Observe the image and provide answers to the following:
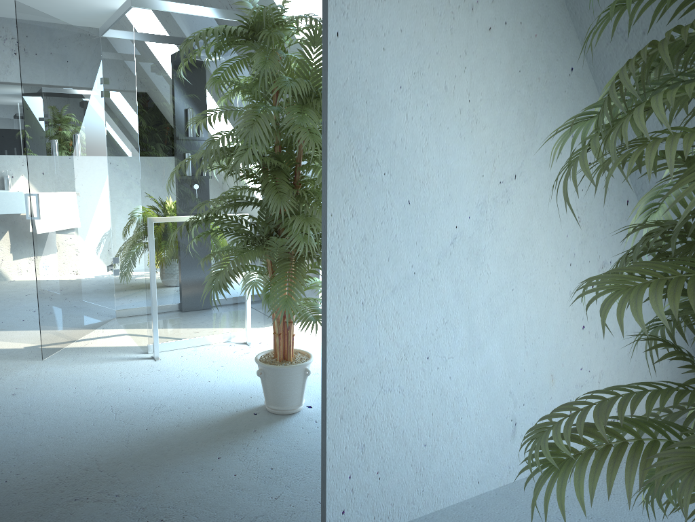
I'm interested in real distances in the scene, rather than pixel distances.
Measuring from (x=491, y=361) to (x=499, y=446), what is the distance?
1.13 feet

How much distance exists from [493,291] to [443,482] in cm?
69

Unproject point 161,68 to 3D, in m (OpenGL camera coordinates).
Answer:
(-0.44, 0.45, -1.43)

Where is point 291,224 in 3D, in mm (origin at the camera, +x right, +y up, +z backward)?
(-155, 100, -1666)

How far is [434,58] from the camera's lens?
182 centimetres

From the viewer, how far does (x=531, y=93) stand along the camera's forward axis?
2052 millimetres

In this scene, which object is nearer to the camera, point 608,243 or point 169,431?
point 169,431

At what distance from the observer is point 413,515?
2.05 m

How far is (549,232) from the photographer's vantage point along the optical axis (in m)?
2.20

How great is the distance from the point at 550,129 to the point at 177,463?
1626mm

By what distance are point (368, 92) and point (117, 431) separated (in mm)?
1123

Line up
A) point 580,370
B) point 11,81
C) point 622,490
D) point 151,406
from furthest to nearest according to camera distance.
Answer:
point 580,370, point 622,490, point 151,406, point 11,81

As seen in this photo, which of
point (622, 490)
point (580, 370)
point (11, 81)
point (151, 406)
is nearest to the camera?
point (11, 81)

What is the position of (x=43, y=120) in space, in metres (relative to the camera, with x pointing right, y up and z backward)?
(-0.66, 0.31, -1.31)

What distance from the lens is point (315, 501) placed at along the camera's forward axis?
1.84 meters

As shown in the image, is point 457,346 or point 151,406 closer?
point 151,406

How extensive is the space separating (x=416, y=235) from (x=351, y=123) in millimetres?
412

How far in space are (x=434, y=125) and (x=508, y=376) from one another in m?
0.96

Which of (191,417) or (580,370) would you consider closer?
(191,417)

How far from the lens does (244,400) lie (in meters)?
1.67

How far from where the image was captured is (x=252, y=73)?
154 centimetres

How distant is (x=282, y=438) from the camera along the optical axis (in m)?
1.75

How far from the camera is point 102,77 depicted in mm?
1362
